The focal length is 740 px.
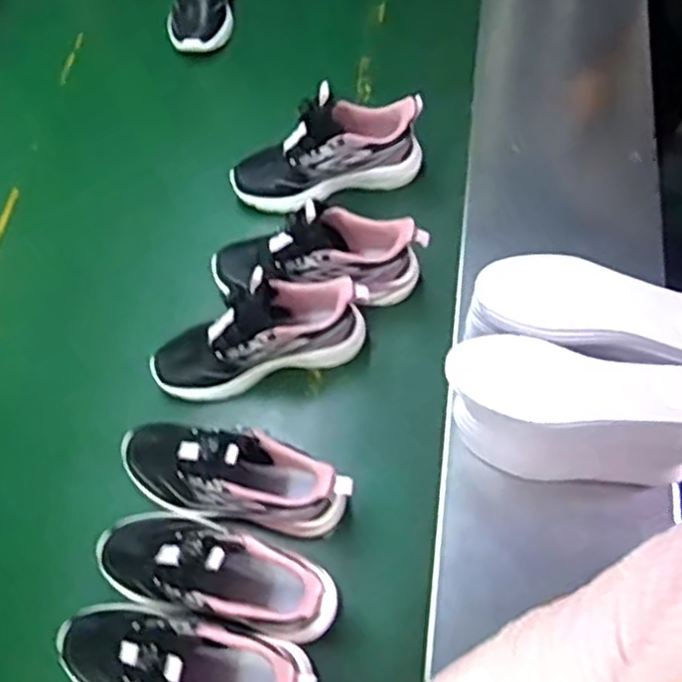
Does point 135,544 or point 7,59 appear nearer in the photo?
point 135,544

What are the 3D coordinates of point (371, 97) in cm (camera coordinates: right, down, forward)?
(4.4, -34.8, 106.3)

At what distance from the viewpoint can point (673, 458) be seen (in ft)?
2.205

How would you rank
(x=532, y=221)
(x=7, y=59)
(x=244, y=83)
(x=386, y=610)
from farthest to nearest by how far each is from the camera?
(x=532, y=221) → (x=7, y=59) → (x=244, y=83) → (x=386, y=610)

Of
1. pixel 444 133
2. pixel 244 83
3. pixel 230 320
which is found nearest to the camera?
pixel 230 320

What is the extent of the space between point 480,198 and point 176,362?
0.812 metres

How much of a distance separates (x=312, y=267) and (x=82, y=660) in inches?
18.28

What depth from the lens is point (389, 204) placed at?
98.3cm

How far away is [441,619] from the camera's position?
27.40 inches

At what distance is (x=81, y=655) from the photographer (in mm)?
696

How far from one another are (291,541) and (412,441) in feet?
0.648

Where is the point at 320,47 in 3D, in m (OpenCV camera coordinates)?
(-0.031, -0.433, 1.095)

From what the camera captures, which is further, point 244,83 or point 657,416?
point 244,83

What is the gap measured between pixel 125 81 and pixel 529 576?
2.982ft

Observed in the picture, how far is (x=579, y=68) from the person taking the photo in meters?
1.183

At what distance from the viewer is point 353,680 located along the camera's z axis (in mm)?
701

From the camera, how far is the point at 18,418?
0.918 meters

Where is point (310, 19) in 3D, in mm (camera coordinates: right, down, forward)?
(-47, -486, 1125)

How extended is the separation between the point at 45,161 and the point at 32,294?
0.675ft

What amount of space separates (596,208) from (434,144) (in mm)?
503

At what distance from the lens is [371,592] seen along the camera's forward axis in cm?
74.0

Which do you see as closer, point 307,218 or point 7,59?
point 307,218

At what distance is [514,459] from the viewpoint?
0.747m
